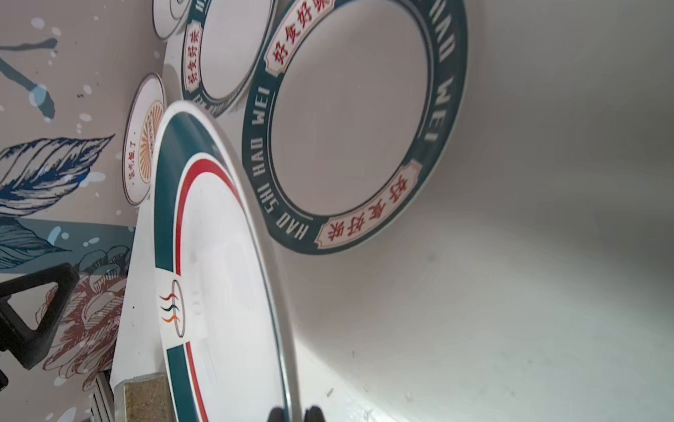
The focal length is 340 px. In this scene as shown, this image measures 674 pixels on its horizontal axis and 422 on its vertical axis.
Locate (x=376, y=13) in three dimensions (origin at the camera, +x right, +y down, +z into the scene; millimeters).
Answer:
(22, -111, 215)

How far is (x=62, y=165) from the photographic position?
46.8cm

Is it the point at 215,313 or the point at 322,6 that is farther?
the point at 322,6

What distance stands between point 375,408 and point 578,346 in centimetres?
10.3

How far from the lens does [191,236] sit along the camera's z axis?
17.6cm

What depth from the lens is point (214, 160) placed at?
0.129m

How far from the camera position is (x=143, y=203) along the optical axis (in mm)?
480

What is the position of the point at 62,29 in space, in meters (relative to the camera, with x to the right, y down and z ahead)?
(-0.384, -0.238, 0.438)

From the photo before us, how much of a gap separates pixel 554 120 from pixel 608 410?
0.105 m

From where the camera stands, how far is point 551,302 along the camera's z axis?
14.5 centimetres

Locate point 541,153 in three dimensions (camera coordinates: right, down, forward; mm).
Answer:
(84, -22, 155)

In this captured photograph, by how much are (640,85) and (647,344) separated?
86 millimetres

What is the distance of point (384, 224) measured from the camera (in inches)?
7.02

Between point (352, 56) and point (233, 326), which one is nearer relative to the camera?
point (233, 326)

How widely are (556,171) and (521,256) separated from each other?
0.035 metres

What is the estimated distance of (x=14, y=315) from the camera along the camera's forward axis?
21.7 centimetres

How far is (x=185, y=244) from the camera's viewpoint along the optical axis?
18.4cm

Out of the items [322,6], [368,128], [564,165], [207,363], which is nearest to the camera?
[564,165]

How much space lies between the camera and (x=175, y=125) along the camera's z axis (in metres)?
0.143

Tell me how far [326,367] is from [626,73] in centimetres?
19.7

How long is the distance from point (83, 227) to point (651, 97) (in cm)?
64.6

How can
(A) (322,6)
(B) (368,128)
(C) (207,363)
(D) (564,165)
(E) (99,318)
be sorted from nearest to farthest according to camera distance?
1. (D) (564,165)
2. (C) (207,363)
3. (B) (368,128)
4. (A) (322,6)
5. (E) (99,318)

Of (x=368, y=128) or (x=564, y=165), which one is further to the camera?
(x=368, y=128)
